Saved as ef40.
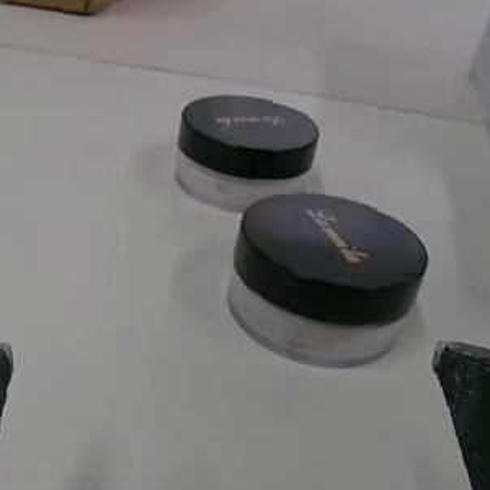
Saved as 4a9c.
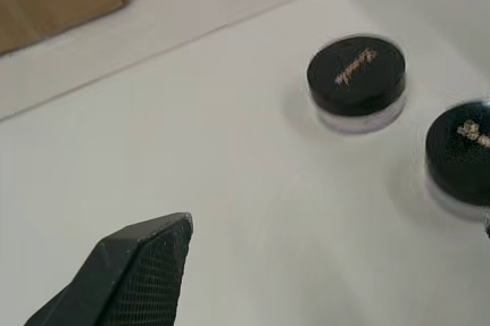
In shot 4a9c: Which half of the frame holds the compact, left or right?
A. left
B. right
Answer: B.
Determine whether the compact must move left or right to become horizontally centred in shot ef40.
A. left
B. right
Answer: A.
